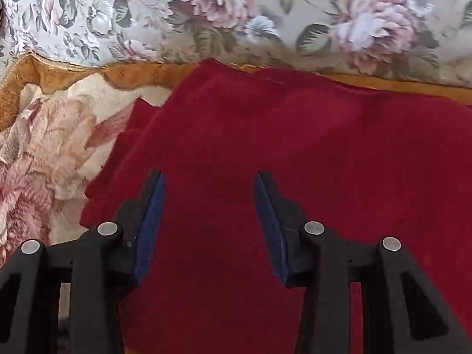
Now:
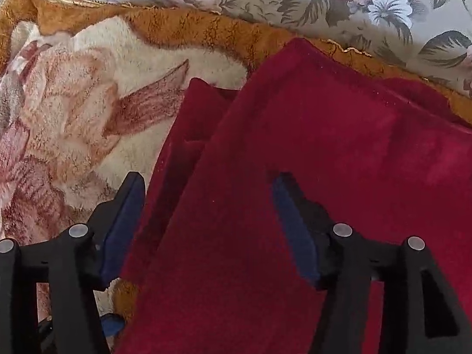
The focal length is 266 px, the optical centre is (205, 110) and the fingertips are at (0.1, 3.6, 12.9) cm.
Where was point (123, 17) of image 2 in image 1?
[100, 72]
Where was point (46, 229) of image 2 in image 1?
[39, 221]
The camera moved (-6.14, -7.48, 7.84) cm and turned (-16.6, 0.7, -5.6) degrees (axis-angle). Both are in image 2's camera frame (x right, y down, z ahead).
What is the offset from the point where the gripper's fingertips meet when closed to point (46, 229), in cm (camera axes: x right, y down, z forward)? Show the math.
In image 1: (39, 221)
Lens distortion: large, but it has little effect on this depth
With the camera's turn undone = (39, 221) rotated by (16.6, -0.7, 5.6) degrees = (40, 123)
Shift in y = 123 − 229 = -106 px
Pixels from centre = 123 − 110 = 13 px
Depth = (focal length × move down − pixels from centre × move ahead) / shift = (266 × (-7.48) − 13 × 7.84) / (-106) = (-1989.68 − 101.92) / (-106) = -2091.6 / (-106) = 19.7 cm
Right of the camera ≈ -14.8 cm
Down from the camera ≈ 11.1 cm
From the fingertips = (right, down, depth) − fingertips = (-14.8, 11.1, 19.7) − (0.1, 3.6, 12.9) = (-14.9, 7.5, 6.8) cm
Would the fingertips close on that exact spot? no
